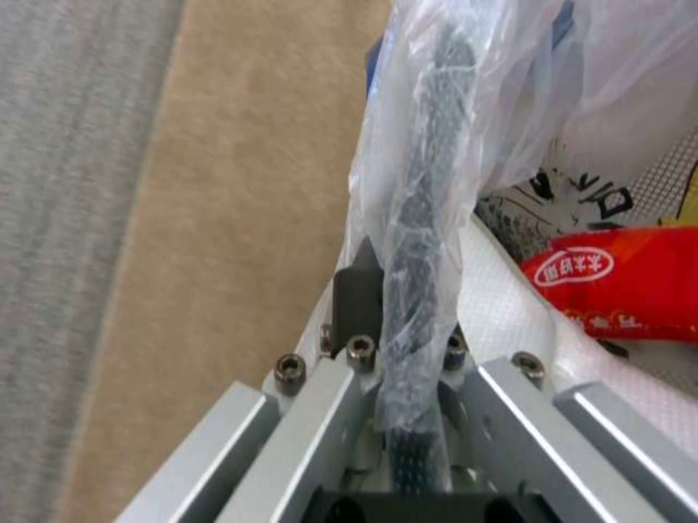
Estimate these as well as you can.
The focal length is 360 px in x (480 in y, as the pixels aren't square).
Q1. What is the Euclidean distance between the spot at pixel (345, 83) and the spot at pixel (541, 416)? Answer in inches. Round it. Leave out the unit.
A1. 23

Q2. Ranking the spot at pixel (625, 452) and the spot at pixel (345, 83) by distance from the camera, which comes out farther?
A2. spot at pixel (345, 83)

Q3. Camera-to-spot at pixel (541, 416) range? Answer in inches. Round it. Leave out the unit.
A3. 3

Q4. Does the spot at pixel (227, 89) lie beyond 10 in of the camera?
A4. Yes

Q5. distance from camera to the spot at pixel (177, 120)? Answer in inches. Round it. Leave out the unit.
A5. 21

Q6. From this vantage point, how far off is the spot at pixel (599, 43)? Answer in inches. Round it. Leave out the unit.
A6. 6

